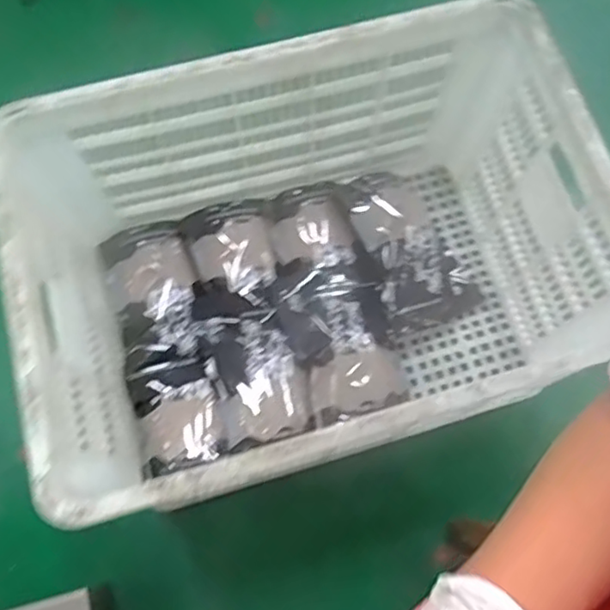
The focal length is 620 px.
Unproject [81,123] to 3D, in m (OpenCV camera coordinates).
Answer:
(-0.243, -0.197, 0.676)

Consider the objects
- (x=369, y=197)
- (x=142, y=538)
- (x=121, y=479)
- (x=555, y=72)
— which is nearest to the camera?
(x=555, y=72)

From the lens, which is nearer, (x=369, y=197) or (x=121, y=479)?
(x=121, y=479)

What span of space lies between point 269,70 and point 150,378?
45.0cm

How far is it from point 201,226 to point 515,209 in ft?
1.458

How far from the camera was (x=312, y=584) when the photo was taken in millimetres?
848

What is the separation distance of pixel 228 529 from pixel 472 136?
25.21 inches

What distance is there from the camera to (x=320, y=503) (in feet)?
2.833

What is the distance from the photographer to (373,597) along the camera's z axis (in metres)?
0.854

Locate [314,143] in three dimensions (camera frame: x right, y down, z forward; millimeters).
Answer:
(13, -221, 843)

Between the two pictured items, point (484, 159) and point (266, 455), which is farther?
point (484, 159)

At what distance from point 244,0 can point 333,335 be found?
0.797m

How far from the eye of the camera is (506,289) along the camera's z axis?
3.076 feet

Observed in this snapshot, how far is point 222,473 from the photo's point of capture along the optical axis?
0.543 meters

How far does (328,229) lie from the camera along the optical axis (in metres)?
0.982

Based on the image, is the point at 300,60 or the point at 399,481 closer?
the point at 300,60

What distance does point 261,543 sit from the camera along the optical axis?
84.6 centimetres

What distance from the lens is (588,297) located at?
2.366 feet

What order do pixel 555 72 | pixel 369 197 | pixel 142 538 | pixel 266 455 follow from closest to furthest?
pixel 266 455 < pixel 555 72 < pixel 142 538 < pixel 369 197

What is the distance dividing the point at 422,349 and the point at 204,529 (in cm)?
39.3

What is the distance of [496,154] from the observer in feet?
2.805

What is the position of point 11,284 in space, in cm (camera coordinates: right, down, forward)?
(-27.6, -1.9, 59.2)

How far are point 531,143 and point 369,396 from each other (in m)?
0.386
